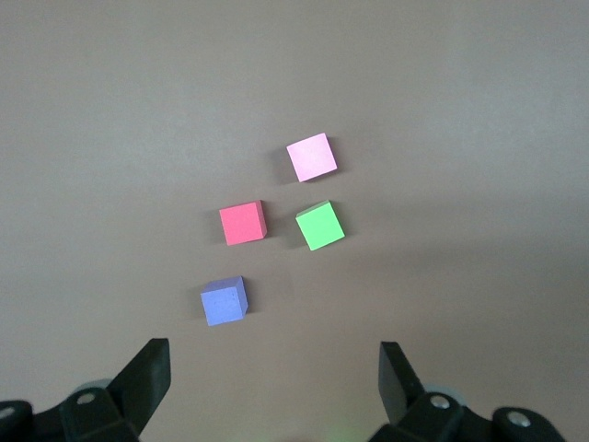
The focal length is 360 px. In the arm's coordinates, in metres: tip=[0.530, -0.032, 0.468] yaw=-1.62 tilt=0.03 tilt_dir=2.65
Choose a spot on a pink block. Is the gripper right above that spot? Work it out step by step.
Pink block: pixel (244, 225)
Going straight down, the gripper lands at: (295, 228)
Error right in the picture: about -0.082 m
Error up in the picture: about 0.014 m
Picture right, in the arm's axes = (cos(yaw), sin(yaw)) = (cos(-1.62), sin(-1.62)) = (-0.049, -0.999)
Picture up, in the arm's axes = (-sin(yaw), cos(yaw)) = (0.999, -0.049)
Move = error right * picture right + error up * picture up = -0.082 * (-0.049, -0.999) + 0.014 * (0.999, -0.049) = (0.018, 0.081) m
New position = tip + move = (0.530, -0.032) + (0.018, 0.081) = (0.548, 0.049) m
Distance to move = sqrt(0.018^2 + 0.081^2) = 0.083 m
Lined up (within 0.02 m)? 0.083 >= 0.02, so no
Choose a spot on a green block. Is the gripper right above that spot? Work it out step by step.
Green block: pixel (317, 221)
Going straight down, the gripper lands at: (295, 228)
Error right in the picture: about 0.037 m
Error up in the picture: about 0.018 m
Picture right, in the arm's axes = (cos(yaw), sin(yaw)) = (cos(-1.62), sin(-1.62)) = (-0.049, -0.999)
Picture up, in the arm's axes = (-sin(yaw), cos(yaw)) = (0.999, -0.049)
Move = error right * picture right + error up * picture up = 0.037 * (-0.049, -0.999) + 0.018 * (0.999, -0.049) = (0.016, -0.038) m
New position = tip + move = (0.530, -0.032) + (0.016, -0.038) = (0.546, -0.070) m
Distance to move = sqrt(0.016^2 + (-0.038)^2) = 0.041 m
Lined up (within 0.02 m)? 0.041 >= 0.02, so no
